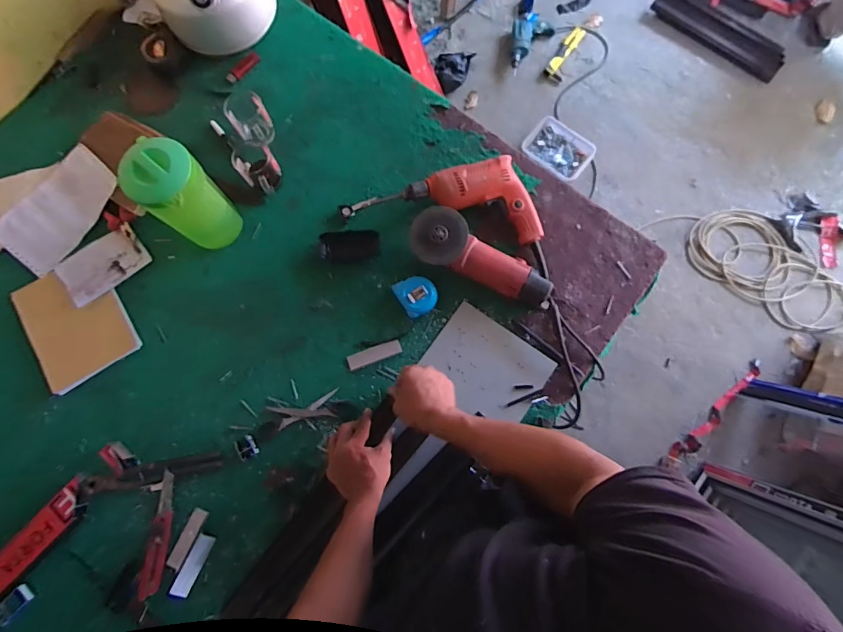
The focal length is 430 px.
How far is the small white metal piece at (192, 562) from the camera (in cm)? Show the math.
Edge pixels: (207, 535), (175, 598)
Real span: about 11.4 cm
Apparent span = sqrt((207 - 175)^2 + (598 - 535)^2) = 71 px
Depth = focal length * real span / apparent span = 430 * 11.4 / 71 = 69.0 cm
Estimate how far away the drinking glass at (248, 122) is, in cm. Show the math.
Edge pixels: (238, 89), (265, 146)
Real span: about 11.9 cm
Apparent span = sqrt((265 - 238)^2 + (146 - 89)^2) = 63 px
Depth = focal length * real span / apparent span = 430 * 11.9 / 63 = 81.2 cm
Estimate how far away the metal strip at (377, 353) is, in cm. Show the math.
Edge pixels: (347, 365), (400, 344)
Real span: about 10.1 cm
Apparent span = sqrt((400 - 347)^2 + (365 - 344)^2) = 57 px
Depth = focal length * real span / apparent span = 430 * 10.1 / 57 = 76.2 cm
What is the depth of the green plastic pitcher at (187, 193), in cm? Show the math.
Edge pixels: (127, 150), (239, 234)
Real span: about 23.4 cm
Apparent span = sqrt((239 - 127)^2 + (234 - 150)^2) = 140 px
Depth = focal length * real span / apparent span = 430 * 23.4 / 140 = 71.9 cm
